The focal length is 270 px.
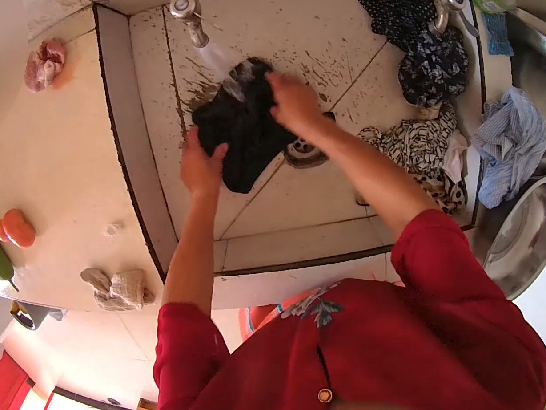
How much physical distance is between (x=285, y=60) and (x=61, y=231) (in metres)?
0.59

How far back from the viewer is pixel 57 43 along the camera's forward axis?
11.68 inches

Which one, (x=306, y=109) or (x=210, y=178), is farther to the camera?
(x=210, y=178)

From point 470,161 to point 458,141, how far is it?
0.192 feet

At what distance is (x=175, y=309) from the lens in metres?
0.33

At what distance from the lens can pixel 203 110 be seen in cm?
52.9

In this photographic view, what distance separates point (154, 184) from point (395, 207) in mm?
469

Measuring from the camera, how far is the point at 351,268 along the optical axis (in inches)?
19.04

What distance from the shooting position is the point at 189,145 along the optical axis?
18.62 inches

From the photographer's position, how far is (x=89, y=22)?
29.9 cm

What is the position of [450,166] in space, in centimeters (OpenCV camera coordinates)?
(38.8, -7.9, 50.0)

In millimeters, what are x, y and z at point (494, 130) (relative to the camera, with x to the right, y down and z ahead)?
(423, -134, 375)

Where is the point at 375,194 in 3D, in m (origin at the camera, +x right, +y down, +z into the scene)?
(0.134, -0.013, 0.339)

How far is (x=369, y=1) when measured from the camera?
411 mm

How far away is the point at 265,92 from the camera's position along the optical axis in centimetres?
49.1

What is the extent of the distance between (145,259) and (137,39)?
1.462 feet

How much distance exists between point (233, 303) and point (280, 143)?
0.35 m

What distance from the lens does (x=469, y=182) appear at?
0.49 meters

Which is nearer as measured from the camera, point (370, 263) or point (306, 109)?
point (306, 109)

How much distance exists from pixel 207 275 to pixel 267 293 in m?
0.17
